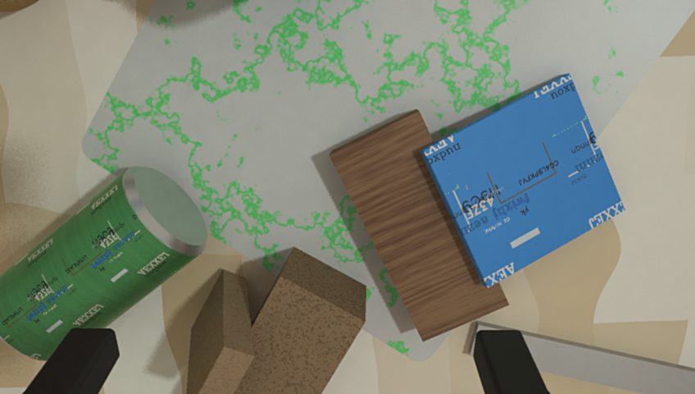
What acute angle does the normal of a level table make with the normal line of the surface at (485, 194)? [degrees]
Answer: 14
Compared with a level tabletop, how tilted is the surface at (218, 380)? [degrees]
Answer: 18
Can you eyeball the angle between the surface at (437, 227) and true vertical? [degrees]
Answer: 90
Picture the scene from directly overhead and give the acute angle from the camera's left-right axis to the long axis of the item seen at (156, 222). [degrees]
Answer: 38
